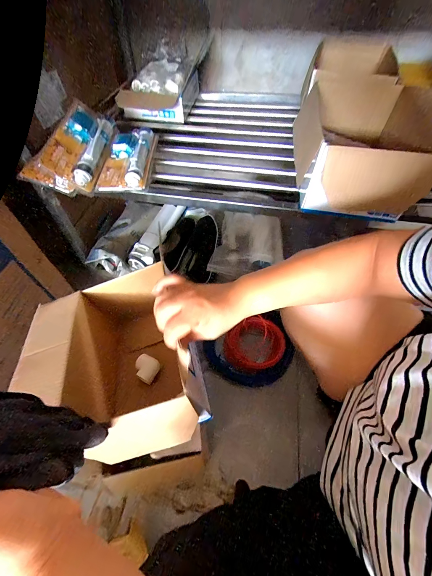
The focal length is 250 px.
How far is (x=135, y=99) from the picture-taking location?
786 millimetres

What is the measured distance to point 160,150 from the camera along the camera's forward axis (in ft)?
2.42

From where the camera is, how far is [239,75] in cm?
94.5

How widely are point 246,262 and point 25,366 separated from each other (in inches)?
22.54

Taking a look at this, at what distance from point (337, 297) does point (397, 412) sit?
167mm

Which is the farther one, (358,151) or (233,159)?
(233,159)

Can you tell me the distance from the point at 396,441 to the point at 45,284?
814 millimetres

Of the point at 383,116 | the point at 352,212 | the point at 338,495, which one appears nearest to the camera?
the point at 338,495

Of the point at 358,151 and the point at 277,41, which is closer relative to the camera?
the point at 358,151

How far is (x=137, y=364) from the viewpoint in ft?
1.76

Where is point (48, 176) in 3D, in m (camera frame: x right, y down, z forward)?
(-0.369, -0.246, 0.555)

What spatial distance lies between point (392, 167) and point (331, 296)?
28.4 centimetres

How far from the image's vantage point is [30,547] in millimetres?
167

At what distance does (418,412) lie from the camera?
199 mm

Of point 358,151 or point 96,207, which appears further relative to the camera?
point 96,207

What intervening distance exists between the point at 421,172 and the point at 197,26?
85.5 cm

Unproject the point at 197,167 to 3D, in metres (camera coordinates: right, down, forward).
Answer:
(-0.052, -0.333, 0.696)

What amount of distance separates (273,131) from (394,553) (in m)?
0.96

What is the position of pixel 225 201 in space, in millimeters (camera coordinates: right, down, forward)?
(23, -198, 573)

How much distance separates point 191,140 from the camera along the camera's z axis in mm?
792

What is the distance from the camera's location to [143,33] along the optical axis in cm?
81.8

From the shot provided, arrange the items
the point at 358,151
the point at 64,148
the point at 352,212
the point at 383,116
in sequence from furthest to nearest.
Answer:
1. the point at 383,116
2. the point at 64,148
3. the point at 352,212
4. the point at 358,151

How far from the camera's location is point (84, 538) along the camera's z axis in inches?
7.60
